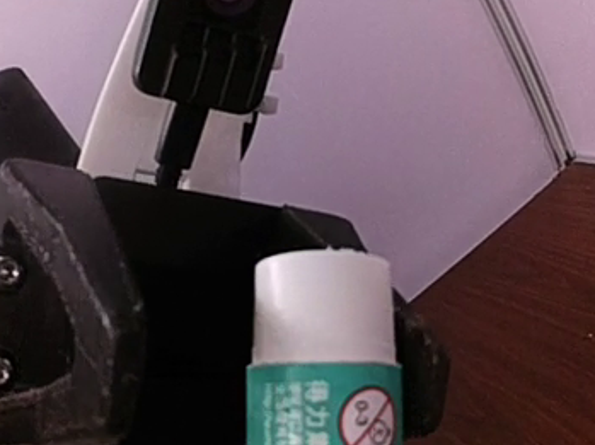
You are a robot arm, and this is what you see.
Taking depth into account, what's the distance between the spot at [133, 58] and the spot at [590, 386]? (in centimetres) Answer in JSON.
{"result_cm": 49.5}
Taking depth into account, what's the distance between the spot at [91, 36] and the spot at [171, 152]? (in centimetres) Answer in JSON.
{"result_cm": 56.3}
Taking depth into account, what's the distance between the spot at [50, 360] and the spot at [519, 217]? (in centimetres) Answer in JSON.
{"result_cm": 77.7}
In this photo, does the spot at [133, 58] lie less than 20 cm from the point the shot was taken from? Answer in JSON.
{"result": true}
